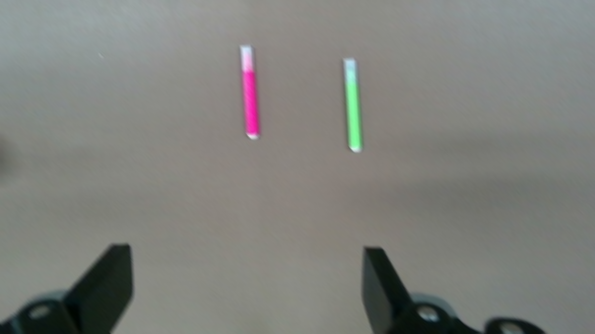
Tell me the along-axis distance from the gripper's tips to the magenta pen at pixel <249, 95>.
41.8 centimeters
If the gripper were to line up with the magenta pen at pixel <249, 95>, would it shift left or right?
left
